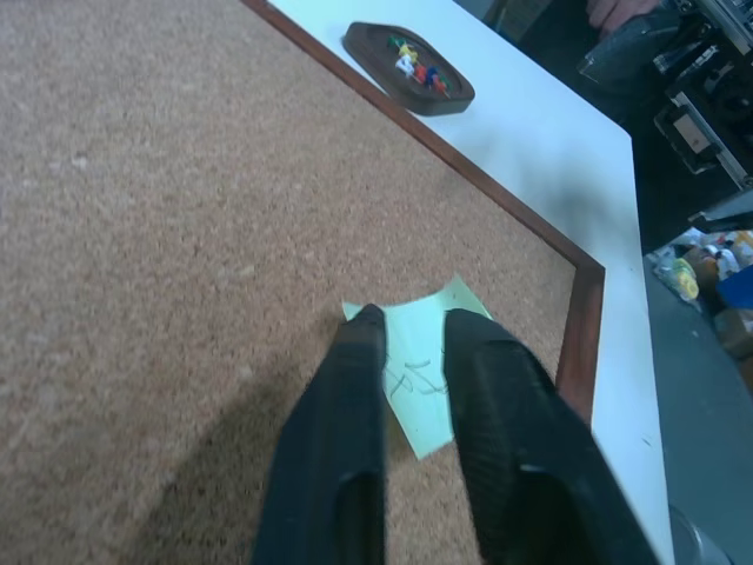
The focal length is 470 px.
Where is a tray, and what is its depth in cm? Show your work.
Pixel: (374, 60)
Endpoints: (358, 21), (455, 112)
Span in the image = √((455 - 358)² + (112 - 21)²) = 133 px
Real span ≈ 9.7 cm
Depth = focal length × real span / span in the image = 470 × 9.7 / 133 = 34.3 cm
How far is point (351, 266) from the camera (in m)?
0.176
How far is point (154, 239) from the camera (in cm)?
14.0
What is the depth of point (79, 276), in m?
0.122
